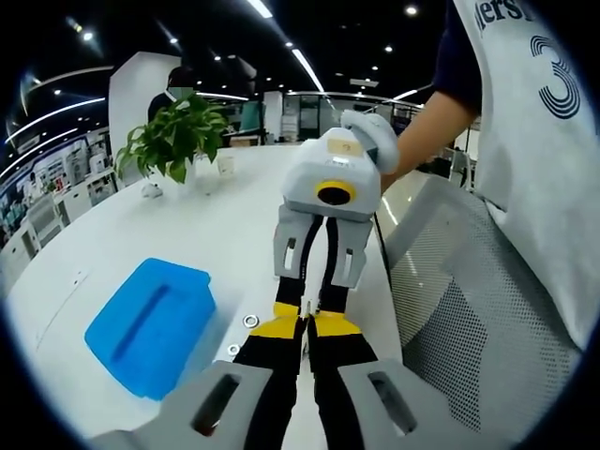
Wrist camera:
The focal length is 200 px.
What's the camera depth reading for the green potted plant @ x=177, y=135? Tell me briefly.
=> About 41.7 centimeters from the camera.
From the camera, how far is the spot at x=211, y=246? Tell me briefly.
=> 34.4 centimeters, roughly.
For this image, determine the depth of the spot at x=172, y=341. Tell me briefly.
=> Somewhere near 13.1 centimeters.
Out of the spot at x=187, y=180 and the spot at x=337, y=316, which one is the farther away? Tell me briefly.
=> That would be the spot at x=187, y=180.
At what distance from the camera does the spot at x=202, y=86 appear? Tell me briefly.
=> About 404.2 centimeters from the camera.
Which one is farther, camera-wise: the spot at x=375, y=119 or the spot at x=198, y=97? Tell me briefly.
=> the spot at x=198, y=97
